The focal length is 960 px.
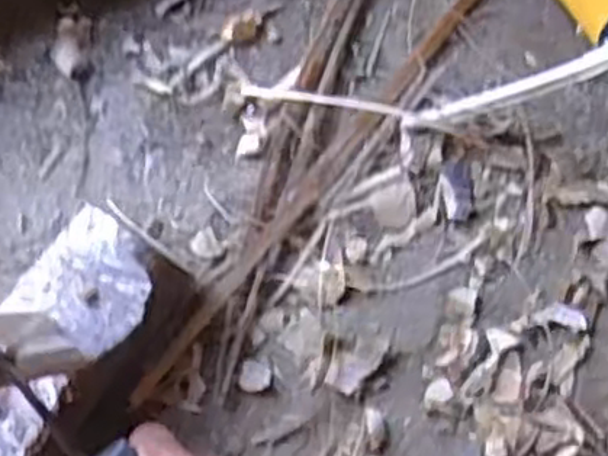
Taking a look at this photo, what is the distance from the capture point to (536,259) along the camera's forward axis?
1.784 feet

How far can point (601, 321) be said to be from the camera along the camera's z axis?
0.541 meters

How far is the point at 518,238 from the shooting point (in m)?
0.545

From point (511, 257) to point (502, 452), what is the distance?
110 millimetres

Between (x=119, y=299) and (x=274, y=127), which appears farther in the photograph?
(x=274, y=127)

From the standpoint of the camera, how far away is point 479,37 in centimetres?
55.9

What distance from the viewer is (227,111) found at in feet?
1.833

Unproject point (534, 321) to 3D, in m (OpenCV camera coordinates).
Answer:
(0.132, 0.054, 0.538)

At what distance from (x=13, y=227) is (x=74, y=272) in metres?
0.073

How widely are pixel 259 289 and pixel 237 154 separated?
78 millimetres

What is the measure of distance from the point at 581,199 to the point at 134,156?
256mm

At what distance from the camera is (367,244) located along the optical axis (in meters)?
0.547

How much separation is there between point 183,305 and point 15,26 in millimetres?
189

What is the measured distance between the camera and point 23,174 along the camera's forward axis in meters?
0.556

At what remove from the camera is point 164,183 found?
55.3cm

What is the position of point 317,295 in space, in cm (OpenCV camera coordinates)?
(0.8, 3.8, 53.6)

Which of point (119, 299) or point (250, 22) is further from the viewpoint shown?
point (250, 22)

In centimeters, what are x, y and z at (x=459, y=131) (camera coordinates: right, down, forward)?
(8.9, -5.5, 54.6)

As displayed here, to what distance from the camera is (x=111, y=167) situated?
0.555m

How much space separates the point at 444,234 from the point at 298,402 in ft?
0.411
